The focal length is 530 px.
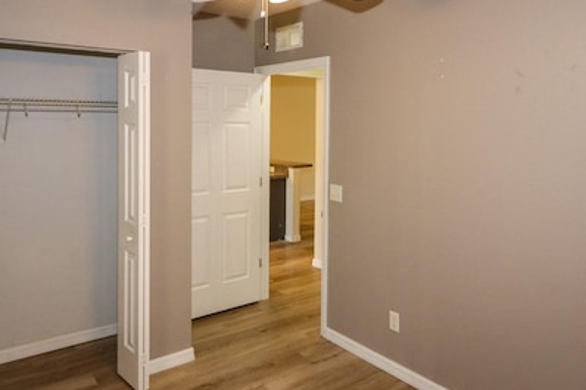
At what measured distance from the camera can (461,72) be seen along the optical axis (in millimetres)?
3022

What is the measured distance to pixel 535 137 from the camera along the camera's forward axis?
104 inches

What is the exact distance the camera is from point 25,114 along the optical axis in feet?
12.4

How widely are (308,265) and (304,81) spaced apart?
16.2 ft

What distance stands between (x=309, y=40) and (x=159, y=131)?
139cm

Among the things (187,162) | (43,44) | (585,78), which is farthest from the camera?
(187,162)

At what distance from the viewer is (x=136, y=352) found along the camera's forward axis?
3.26 metres

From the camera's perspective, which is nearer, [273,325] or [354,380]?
[354,380]

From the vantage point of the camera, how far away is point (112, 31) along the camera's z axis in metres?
3.34

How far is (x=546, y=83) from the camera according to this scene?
2.60 metres

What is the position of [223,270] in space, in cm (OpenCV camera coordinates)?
(-62, 68, 475)

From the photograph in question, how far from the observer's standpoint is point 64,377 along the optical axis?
349 centimetres

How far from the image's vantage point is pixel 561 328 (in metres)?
2.54

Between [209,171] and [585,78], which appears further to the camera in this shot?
[209,171]

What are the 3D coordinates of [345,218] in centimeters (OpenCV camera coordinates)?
(39, 18, 394)

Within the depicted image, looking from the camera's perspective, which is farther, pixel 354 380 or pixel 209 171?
pixel 209 171

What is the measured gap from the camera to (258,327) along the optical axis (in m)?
4.41

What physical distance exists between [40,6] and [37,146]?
1085 mm

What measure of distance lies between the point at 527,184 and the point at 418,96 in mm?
922

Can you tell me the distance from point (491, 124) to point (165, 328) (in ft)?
8.17

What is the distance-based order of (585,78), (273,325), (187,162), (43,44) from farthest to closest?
1. (273,325)
2. (187,162)
3. (43,44)
4. (585,78)

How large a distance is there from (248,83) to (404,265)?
2.24 meters

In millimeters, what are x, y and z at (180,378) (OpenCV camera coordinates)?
(-748, 1228, 3478)
